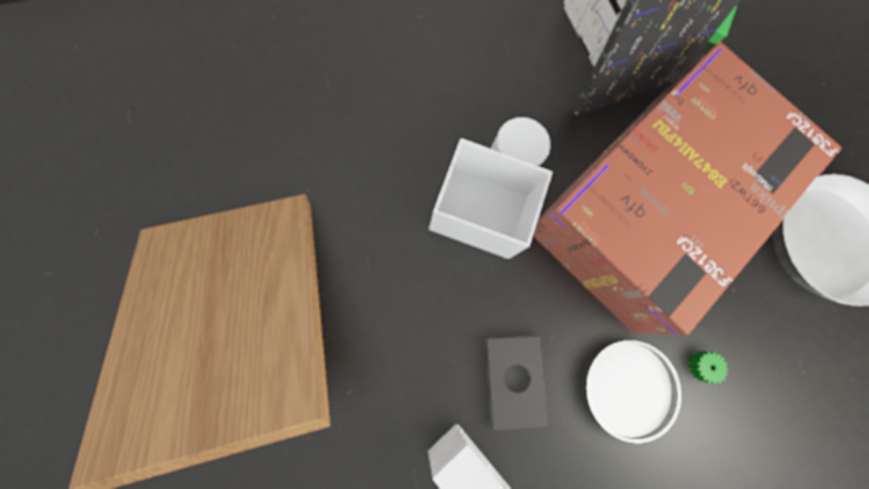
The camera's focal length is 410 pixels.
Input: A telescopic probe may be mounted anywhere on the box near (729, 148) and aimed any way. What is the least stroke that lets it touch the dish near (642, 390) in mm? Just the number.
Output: 9
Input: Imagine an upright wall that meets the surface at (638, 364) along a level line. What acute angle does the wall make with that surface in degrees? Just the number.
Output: 90
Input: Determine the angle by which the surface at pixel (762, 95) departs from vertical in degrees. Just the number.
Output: 90
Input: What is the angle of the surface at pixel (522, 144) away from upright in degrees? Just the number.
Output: 90
